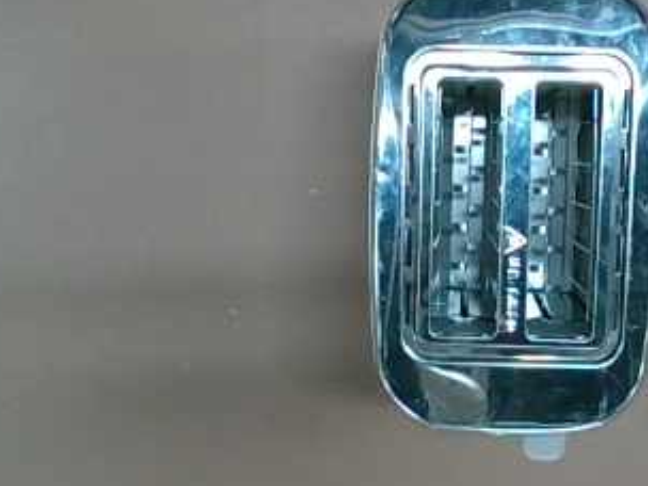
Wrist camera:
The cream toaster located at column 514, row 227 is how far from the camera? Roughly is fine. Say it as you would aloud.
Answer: forty-three centimetres
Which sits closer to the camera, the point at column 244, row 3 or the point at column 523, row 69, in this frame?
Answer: the point at column 523, row 69
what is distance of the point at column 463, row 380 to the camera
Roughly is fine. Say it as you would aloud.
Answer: forty-four centimetres
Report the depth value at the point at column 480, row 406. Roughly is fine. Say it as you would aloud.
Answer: forty-four centimetres
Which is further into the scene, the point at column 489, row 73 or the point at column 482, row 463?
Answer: the point at column 482, row 463
